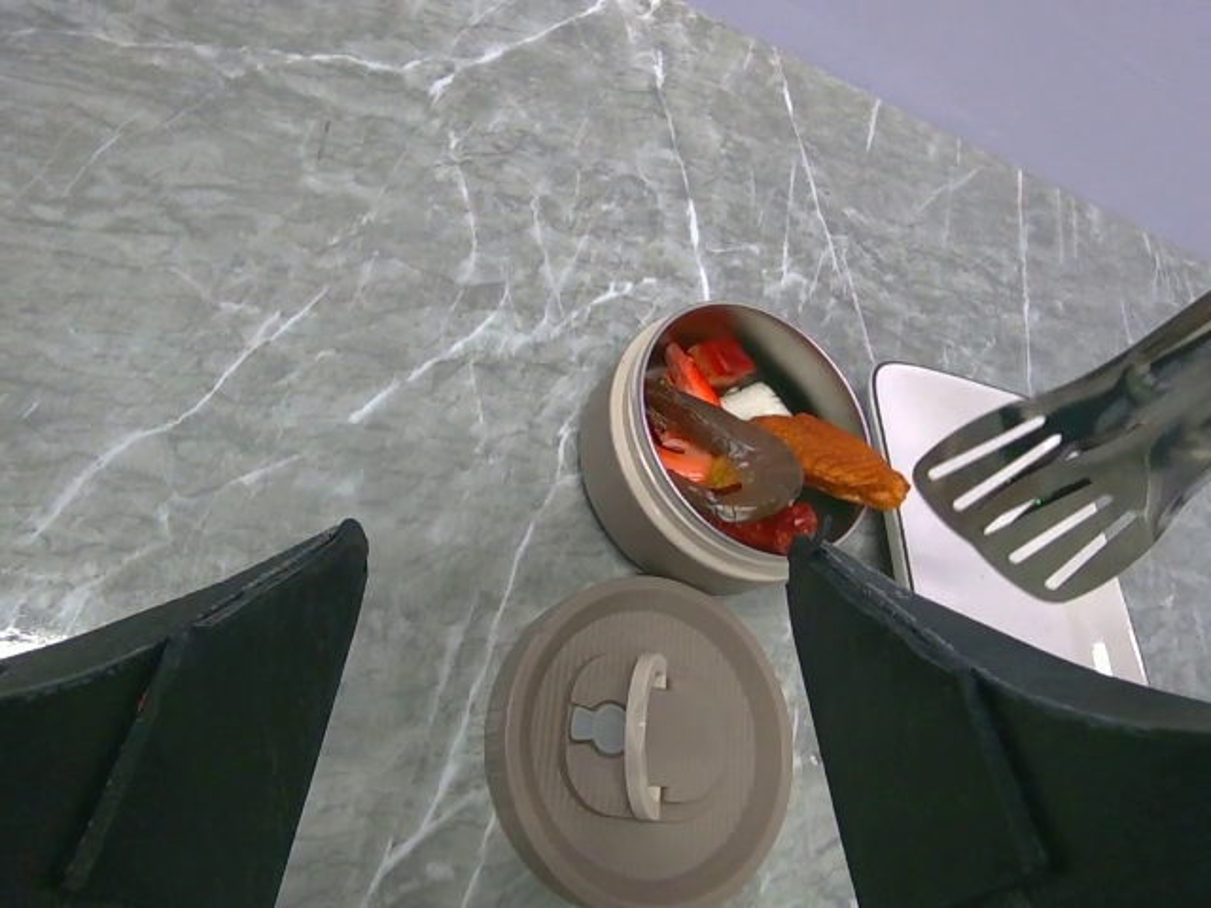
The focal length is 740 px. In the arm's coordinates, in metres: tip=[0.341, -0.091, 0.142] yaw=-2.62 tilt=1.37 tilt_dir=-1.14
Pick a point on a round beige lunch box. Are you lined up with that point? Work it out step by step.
Round beige lunch box: at (640, 509)
Spot straight below the gripper: (420, 662)
Error right in the picture ~ 0.063 m
Error up in the picture ~ 0.054 m
Picture right, in the arm's axes = (cos(yaw), sin(yaw)) = (cos(-2.62), sin(-2.62)) = (-0.867, -0.498)
Picture up, in the arm's axes = (-sin(yaw), cos(yaw)) = (0.498, -0.867)
Move = error right * picture right + error up * picture up = 0.063 * (-0.867, -0.498) + 0.054 * (0.498, -0.867) = (-0.028, -0.078) m
Goal = tip + move = (0.341, -0.091) + (-0.028, -0.078) = (0.313, -0.169) m
Length of the move = sqrt((-0.028)**2 + (-0.078)**2) = 0.083 m
Lined up (within 0.02 m)? 0.083 >= 0.02, so no
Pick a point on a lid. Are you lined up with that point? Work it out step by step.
Lid: at (636, 742)
Spot straight below the gripper: (420, 662)
Error right in the picture ~ 0.063 m
Error up in the picture ~ -0.025 m
Picture right, in the arm's axes = (cos(yaw), sin(yaw)) = (cos(-2.62), sin(-2.62)) = (-0.867, -0.498)
Picture up, in the arm's axes = (-sin(yaw), cos(yaw)) = (0.498, -0.867)
Move = error right * picture right + error up * picture up = 0.063 * (-0.867, -0.498) + (-0.025) * (0.498, -0.867) = (-0.067, -0.010) m
Goal = tip + move = (0.341, -0.091) + (-0.067, -0.010) = (0.274, -0.101) m
Length of the move = sqrt((-0.067)**2 + (-0.010)**2) = 0.068 m
Lined up (within 0.02 m)? 0.068 >= 0.02, so no
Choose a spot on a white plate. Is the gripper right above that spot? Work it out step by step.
White plate: at (918, 405)
Spot straight below the gripper: (420, 662)
Error right in the picture ~ 0.235 m
Error up in the picture ~ 0.151 m
Picture right, in the arm's axes = (cos(yaw), sin(yaw)) = (cos(-2.62), sin(-2.62)) = (-0.867, -0.498)
Picture up, in the arm's axes = (-sin(yaw), cos(yaw)) = (0.498, -0.867)
Move = error right * picture right + error up * picture up = 0.235 * (-0.867, -0.498) + 0.151 * (0.498, -0.867) = (-0.129, -0.248) m
Goal = tip + move = (0.341, -0.091) + (-0.129, -0.248) = (0.212, -0.339) m
Length of the move = sqrt((-0.129)**2 + (-0.248)**2) = 0.280 m
Lined up (within 0.02 m)? 0.280 >= 0.02, so no
